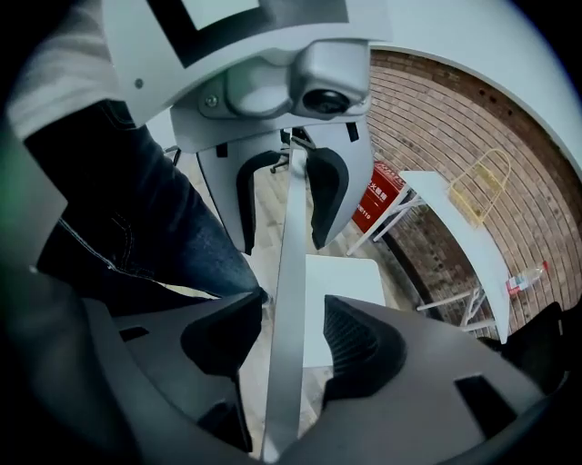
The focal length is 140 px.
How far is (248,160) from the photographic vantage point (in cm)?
8.9

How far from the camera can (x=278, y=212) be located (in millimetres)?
1221

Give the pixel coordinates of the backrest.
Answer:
(291, 273)

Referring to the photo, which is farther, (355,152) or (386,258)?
(386,258)

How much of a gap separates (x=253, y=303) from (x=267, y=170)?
67.91 inches

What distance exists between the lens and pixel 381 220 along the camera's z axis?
69.2 centimetres

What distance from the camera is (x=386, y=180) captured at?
0.840m

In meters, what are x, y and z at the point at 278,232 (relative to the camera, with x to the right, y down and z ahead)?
(-0.101, 0.025, 1.098)

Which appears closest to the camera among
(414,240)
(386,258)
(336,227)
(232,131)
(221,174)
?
(232,131)

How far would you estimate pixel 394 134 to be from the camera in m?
0.800

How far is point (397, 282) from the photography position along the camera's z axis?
0.961m

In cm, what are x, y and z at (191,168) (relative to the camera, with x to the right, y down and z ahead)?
(-130.9, -80.6, 149.2)

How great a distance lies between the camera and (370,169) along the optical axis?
0.328ft

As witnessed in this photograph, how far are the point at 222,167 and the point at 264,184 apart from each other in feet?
4.694

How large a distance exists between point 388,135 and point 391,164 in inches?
9.45

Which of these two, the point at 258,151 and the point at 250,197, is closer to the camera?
the point at 258,151

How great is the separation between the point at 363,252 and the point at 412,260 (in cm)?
45.5

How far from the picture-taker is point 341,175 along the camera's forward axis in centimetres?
10.1
